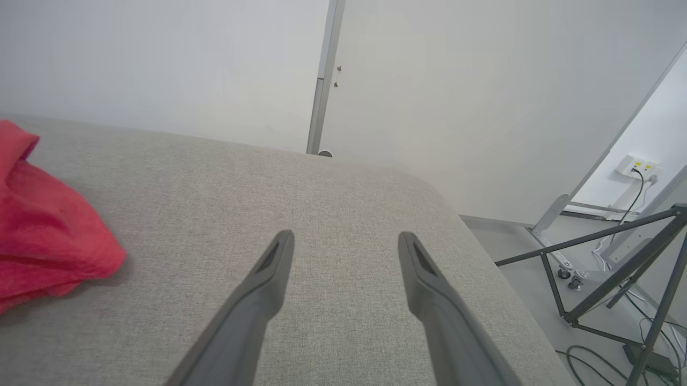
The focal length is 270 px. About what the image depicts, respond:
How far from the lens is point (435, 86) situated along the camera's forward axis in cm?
72.5

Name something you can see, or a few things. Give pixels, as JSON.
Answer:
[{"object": "red cloth", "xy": [42, 242]}]

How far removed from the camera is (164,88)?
588 millimetres

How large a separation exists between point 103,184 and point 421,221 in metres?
0.380

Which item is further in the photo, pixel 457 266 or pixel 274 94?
pixel 274 94

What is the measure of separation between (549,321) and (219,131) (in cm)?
109.2

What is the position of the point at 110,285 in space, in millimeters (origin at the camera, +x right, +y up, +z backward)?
(-173, -69, -191)

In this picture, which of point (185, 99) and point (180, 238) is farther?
point (185, 99)

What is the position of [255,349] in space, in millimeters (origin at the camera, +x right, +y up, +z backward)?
(-24, -42, -71)

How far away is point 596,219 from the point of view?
1.424 m

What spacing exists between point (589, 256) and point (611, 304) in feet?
0.767

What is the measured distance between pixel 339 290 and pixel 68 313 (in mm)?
196

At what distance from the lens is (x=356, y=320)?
221 millimetres

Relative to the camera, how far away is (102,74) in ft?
1.817

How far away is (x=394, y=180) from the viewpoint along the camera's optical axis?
47.1 centimetres

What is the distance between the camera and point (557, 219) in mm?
1315

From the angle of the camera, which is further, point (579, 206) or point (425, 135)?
point (579, 206)

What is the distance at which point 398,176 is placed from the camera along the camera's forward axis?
19.47 inches
